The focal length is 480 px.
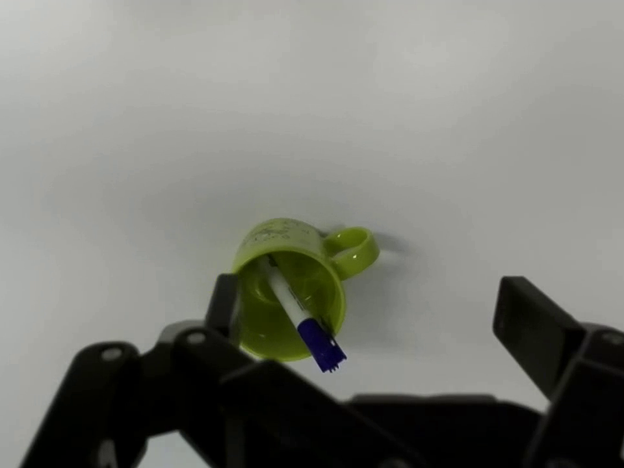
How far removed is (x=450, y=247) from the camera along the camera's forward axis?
1.385 ft

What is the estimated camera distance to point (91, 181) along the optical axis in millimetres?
390

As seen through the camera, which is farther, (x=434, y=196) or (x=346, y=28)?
(x=434, y=196)

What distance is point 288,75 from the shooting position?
1.239ft

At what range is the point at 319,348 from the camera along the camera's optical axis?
1.070 ft

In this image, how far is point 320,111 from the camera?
0.39 meters

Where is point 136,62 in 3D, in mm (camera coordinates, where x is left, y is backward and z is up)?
(138, -367, 135)

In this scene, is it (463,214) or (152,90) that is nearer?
(152,90)

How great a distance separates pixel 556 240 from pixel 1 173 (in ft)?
1.55

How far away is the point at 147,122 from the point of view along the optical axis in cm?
38.0

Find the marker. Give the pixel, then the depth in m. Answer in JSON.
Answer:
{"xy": [288, 298], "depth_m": 0.352}

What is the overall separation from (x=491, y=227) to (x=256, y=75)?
0.23m

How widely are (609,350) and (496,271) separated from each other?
32.7 cm

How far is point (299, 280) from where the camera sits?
0.40 m

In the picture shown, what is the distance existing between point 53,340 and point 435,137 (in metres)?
0.38

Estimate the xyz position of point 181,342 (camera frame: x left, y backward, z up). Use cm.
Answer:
(3.1, -11.2, -2.6)

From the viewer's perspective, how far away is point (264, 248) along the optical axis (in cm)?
32.4

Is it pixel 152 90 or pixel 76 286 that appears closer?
pixel 152 90
